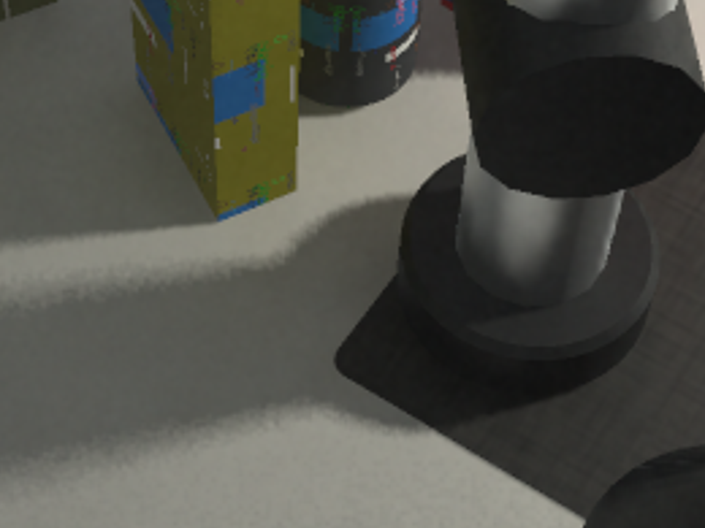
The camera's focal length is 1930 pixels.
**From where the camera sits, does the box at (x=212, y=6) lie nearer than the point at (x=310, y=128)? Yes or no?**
Yes.

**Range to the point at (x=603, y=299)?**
78.7cm.

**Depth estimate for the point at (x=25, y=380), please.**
79.9cm.

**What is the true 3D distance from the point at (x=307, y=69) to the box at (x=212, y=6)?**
13.9cm.

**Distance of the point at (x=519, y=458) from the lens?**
78.5cm.

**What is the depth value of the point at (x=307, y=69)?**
85.8cm.

